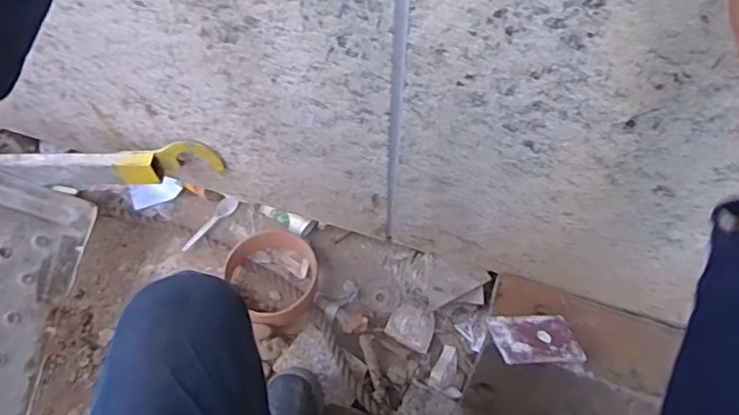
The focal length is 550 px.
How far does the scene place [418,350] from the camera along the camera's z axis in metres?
0.899

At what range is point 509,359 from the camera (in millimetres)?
720

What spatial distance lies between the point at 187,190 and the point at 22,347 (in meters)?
0.396

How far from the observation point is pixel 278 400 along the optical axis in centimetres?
82.1

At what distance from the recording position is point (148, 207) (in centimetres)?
107.6

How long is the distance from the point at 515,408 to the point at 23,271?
2.477ft

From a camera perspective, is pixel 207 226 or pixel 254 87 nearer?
pixel 254 87

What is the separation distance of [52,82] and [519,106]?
662 millimetres

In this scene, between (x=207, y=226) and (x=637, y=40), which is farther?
(x=207, y=226)

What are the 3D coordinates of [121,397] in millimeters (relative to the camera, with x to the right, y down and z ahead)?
(-221, 169, 488)

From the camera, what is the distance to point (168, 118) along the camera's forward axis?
30.63 inches

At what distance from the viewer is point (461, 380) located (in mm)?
888

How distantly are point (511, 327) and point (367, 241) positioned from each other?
1.155ft

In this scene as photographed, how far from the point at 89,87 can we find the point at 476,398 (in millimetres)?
721

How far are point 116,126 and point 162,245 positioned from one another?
263 mm

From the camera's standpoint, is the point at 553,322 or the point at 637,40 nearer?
the point at 637,40

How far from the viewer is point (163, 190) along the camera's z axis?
108.9 centimetres

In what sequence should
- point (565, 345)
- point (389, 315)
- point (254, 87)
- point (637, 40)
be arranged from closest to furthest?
point (637, 40) → point (254, 87) → point (565, 345) → point (389, 315)

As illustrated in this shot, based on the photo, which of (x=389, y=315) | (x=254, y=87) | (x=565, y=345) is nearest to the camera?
(x=254, y=87)

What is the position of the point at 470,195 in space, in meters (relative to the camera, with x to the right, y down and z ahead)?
(0.129, -0.015, 0.702)

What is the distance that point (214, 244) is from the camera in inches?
40.82

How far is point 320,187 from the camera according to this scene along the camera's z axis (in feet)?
2.682

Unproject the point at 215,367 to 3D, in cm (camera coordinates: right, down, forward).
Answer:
(-14.3, 14.9, 51.0)
